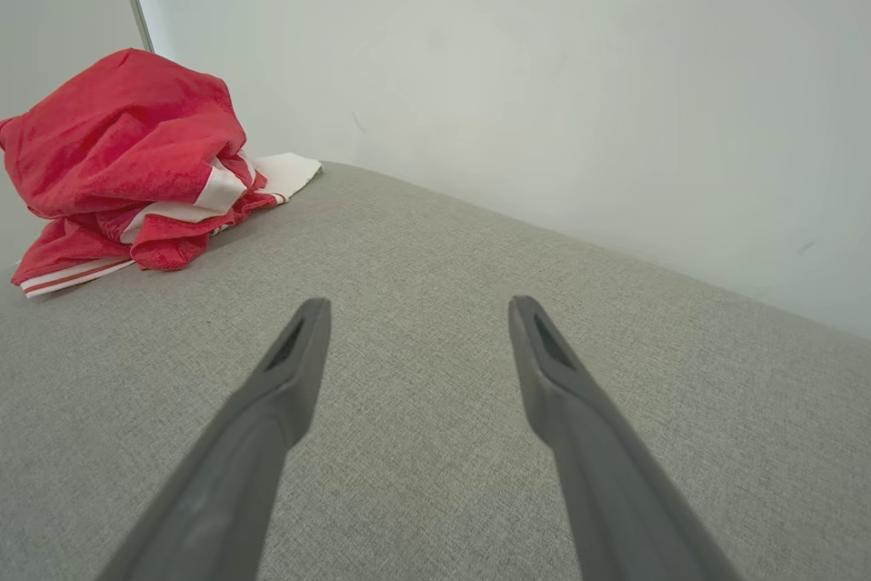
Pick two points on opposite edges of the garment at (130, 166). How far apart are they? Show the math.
True size ~ 16.7 cm
Endpoints: (75, 76), (190, 262)
Size in the image = sqrt((190 - 75)**2 + (262 - 76)**2) = 219 px
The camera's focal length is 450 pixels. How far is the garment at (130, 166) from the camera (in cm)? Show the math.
Depth = focal length * true size / size in the image = 450 * 16.7 / 219 = 34.3 cm
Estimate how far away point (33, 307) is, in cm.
32.7
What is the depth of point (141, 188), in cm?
31.7
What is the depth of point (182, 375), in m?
0.255
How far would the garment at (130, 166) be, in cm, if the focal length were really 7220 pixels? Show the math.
Depth = focal length * true size / size in the image = 7220 * 16.7 / 219 = 550.6 cm
